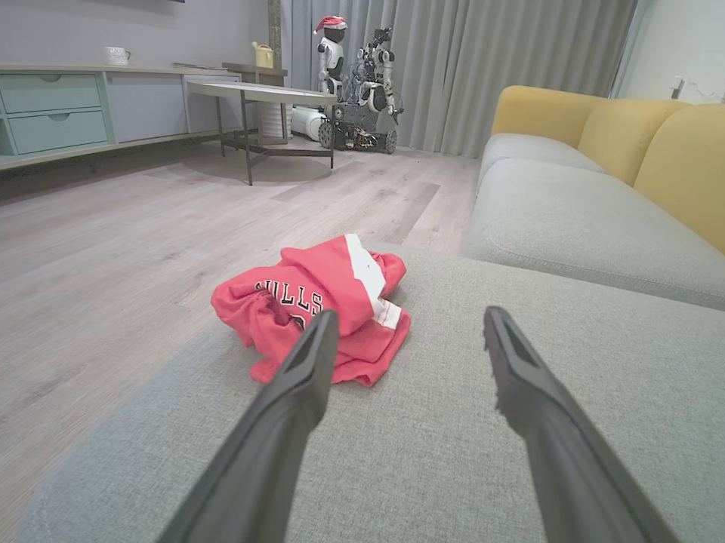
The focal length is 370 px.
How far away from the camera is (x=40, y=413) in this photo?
0.703 metres

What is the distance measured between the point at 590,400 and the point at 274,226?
56.97 inches

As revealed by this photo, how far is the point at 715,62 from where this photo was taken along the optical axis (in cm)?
148.8

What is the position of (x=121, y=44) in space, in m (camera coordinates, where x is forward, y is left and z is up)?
(2.231, 1.351, 1.280)

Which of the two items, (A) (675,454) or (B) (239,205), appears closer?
(A) (675,454)

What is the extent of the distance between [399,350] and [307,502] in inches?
5.58

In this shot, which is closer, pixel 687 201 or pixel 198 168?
pixel 687 201

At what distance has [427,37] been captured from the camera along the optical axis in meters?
3.396

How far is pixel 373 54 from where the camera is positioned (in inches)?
127.71

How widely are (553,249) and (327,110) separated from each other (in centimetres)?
307.4

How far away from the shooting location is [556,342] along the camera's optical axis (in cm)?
33.0

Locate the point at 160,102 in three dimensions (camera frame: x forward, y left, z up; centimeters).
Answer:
(214.0, 108.6, 91.3)

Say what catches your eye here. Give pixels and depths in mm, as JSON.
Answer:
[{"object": "garment", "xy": [303, 295], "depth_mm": 297}, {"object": "small table", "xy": [264, 95], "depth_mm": 1961}]

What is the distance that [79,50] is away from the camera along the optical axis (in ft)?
6.634

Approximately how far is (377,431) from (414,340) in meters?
0.102

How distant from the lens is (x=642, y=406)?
260 mm

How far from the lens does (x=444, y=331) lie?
346 mm

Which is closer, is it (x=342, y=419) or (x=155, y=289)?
(x=342, y=419)
